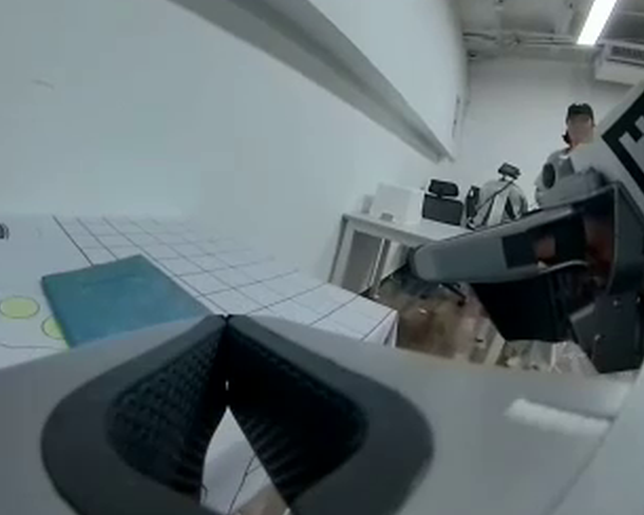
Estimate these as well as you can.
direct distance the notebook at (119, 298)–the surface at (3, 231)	312 millimeters.
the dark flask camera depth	Not in view.
